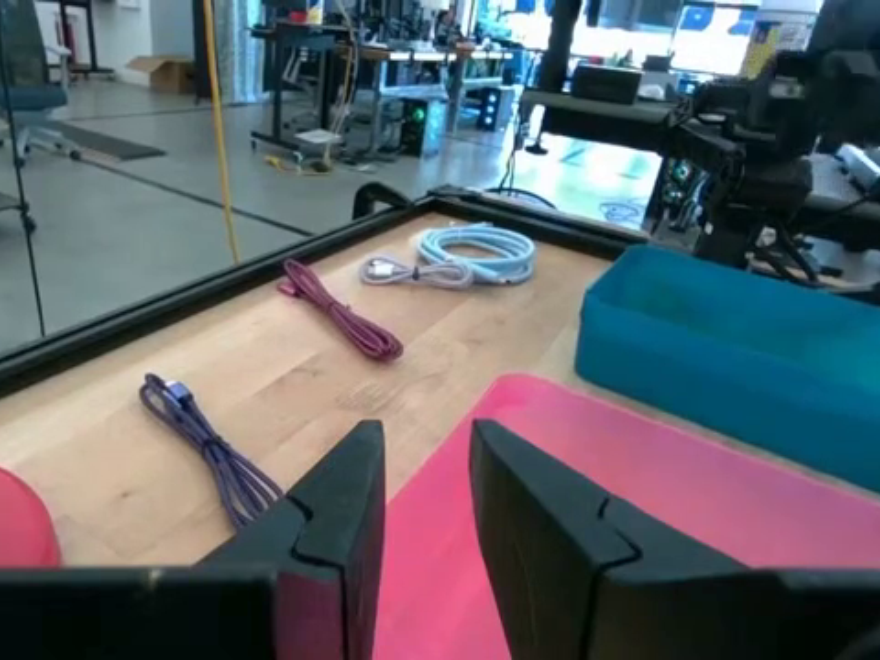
What is the fingertip distance to the blue tray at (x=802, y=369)? A rough figure will do.
38 cm
